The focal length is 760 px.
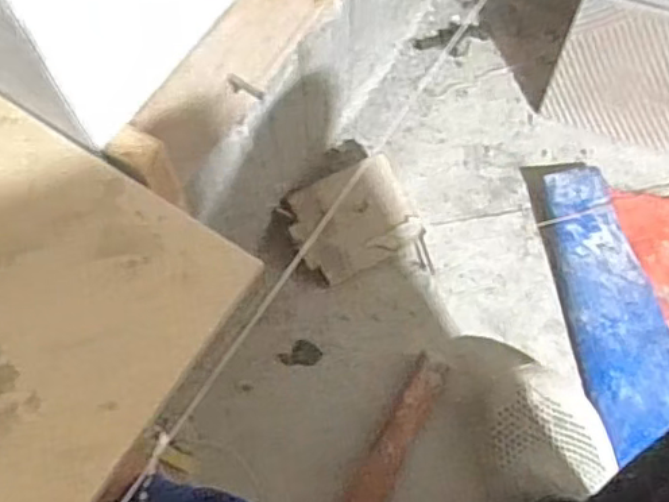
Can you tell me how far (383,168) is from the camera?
0.747 meters

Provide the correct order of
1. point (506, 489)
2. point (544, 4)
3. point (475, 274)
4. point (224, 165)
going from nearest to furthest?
point (224, 165) < point (506, 489) < point (475, 274) < point (544, 4)

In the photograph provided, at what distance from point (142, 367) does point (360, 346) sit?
15.90 inches

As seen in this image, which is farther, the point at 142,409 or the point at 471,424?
the point at 471,424

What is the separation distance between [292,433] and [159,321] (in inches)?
14.93

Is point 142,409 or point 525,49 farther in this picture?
point 525,49

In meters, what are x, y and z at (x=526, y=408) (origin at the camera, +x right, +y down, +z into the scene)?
(0.164, 0.134, 0.650)

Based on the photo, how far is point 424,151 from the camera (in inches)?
31.47

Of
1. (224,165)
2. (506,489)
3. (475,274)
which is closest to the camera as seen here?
(224,165)

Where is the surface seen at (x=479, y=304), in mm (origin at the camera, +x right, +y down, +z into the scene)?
(142, 52, 739)

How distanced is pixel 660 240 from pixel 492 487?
301mm

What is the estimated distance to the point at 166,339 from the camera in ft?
1.127

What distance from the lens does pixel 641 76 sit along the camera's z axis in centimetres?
73.7

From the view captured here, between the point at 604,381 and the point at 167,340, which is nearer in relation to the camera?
the point at 167,340

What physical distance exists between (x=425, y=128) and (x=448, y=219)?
106mm

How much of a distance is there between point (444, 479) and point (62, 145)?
0.465m

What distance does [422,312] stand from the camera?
29.04 inches

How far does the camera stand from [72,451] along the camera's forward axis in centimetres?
32.6

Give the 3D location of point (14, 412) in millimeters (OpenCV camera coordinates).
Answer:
(-137, 69, 332)

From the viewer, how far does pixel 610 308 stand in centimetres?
71.6

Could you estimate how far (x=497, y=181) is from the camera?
0.788m

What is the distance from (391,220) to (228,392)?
225 millimetres

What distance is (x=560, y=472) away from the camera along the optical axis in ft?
2.040
